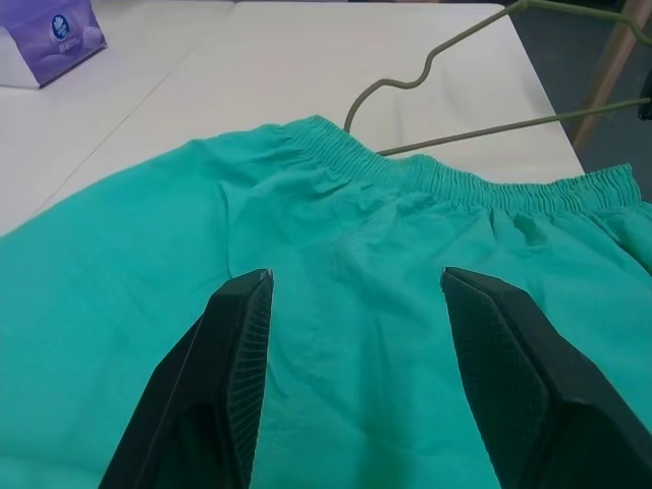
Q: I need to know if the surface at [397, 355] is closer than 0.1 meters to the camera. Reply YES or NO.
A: NO
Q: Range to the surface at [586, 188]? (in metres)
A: 0.245 meters
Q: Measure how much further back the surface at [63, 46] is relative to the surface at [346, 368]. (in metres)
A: 0.286 meters
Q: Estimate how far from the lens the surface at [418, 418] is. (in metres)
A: 0.148 meters
